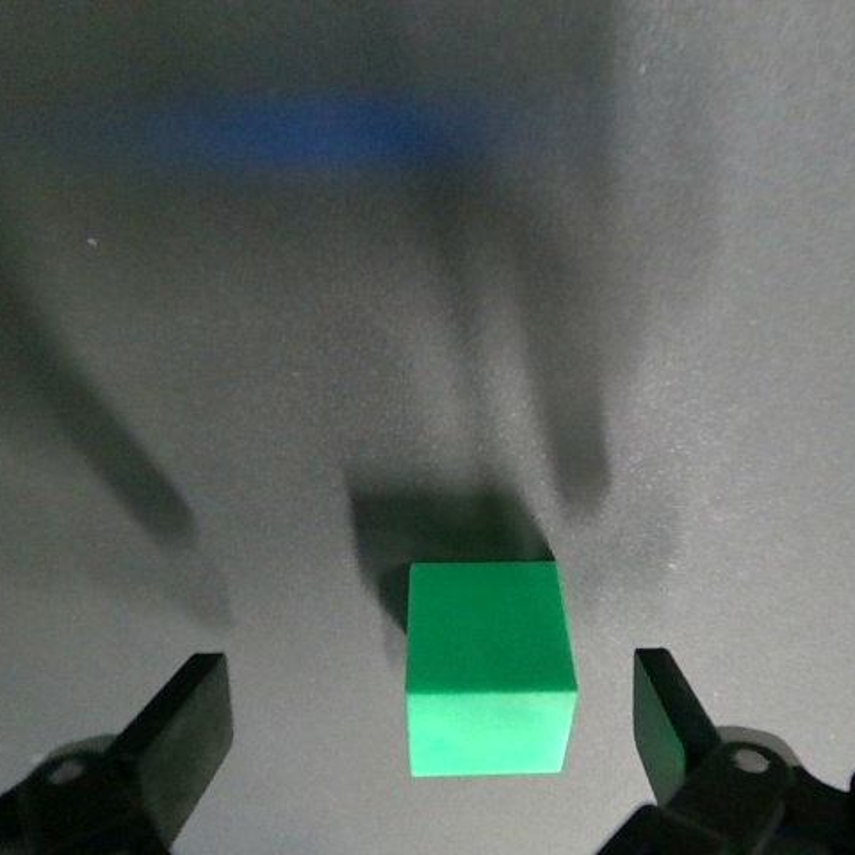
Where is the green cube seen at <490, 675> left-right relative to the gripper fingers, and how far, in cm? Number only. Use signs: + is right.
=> 1.3
